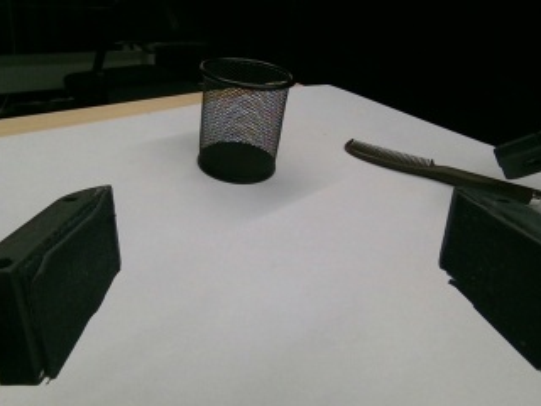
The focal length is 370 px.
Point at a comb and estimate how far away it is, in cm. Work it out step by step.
Pixel: (442, 170)
Edge pixels: (345, 146), (540, 200)
Size in the image = sqrt((540 - 345)**2 + (200 - 146)**2) = 202 px
Real size ~ 22.3 cm
Depth = focal length * real size / size in the image = 370 * 22.3 / 202 = 40.8 cm
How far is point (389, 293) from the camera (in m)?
0.26
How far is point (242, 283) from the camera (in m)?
0.25
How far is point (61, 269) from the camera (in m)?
0.07
